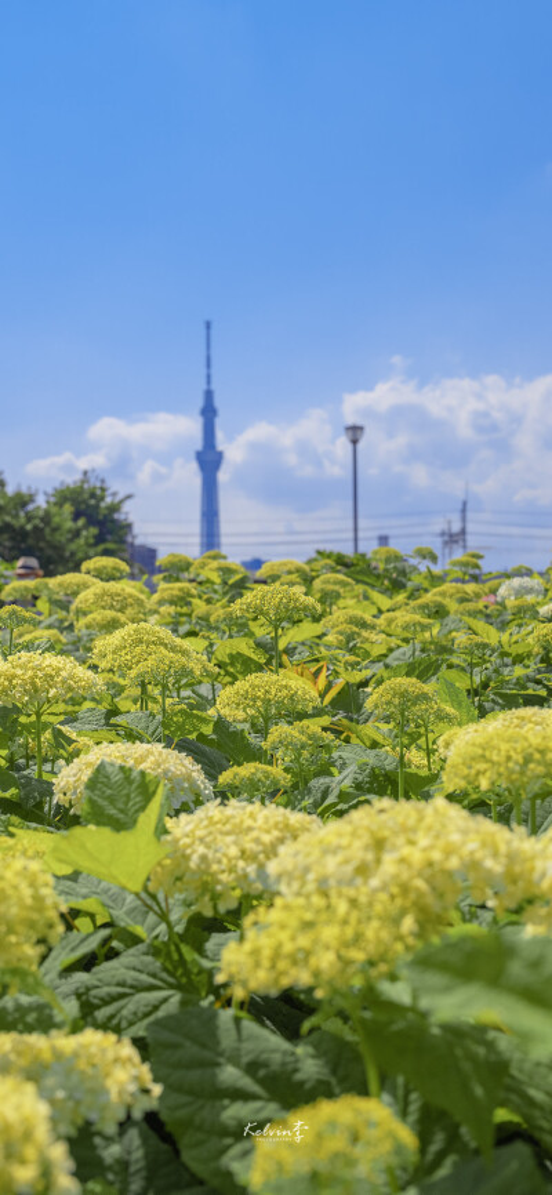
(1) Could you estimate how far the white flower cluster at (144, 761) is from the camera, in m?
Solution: 1.341 metres
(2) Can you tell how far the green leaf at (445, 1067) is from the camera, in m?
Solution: 0.835 metres
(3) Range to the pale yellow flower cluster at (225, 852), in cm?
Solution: 103.1 centimetres
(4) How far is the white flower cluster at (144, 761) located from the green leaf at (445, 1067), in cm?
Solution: 60.2 centimetres
